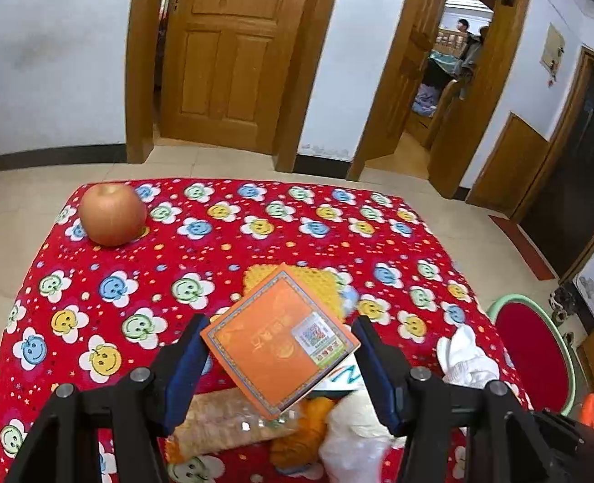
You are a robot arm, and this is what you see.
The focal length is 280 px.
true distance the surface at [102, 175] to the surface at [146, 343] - 1.474 m
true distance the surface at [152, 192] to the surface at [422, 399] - 0.369 m
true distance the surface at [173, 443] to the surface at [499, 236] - 2.373 m
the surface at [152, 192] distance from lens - 0.332 m
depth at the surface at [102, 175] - 1.230 m
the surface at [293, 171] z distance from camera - 1.628 m
